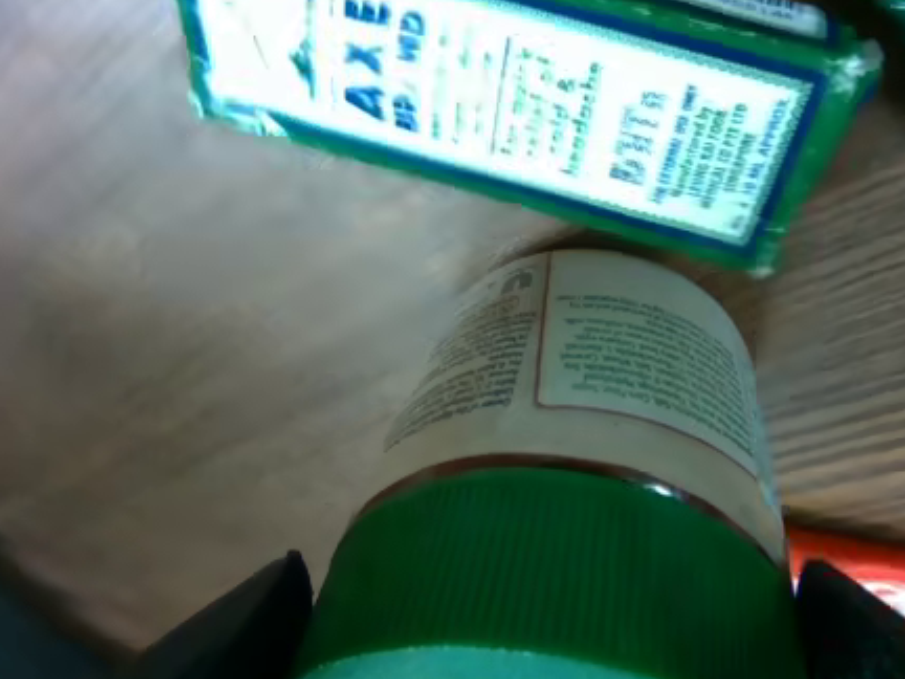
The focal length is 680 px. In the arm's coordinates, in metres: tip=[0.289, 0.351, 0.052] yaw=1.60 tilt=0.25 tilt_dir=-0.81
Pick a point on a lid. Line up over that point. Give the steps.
Lid: pixel (556, 596)
Spot straight below the gripper: (605, 342)
Error right in the image: about 0.005 m (measured in the arm's xy plane; from this camera angle, the point appears left of the landing spot)
Error up in the image: about 0.027 m (measured in the arm's xy plane; from this camera angle, the point appears below the landing spot)
Image right, in the arm's axes = (cos(yaw), sin(yaw)) = (cos(1.60), sin(1.60)) = (-0.029, 1.000)
Image up, in the arm's axes = (-sin(yaw), cos(yaw)) = (-1.000, -0.029)
Move = error right * image right + error up * image up = 0.005 * (-0.029, 1.000) + 0.027 * (-1.000, -0.029) = (-0.027, 0.004) m
Target = tip + move = (0.289, 0.351) + (-0.027, 0.004) = (0.262, 0.355) m
Distance to move = sqrt((-0.027)^2 + 0.004^2) = 0.027 m
Lined up before the move (within 0.02 m)? 0.027 >= 0.02, so no
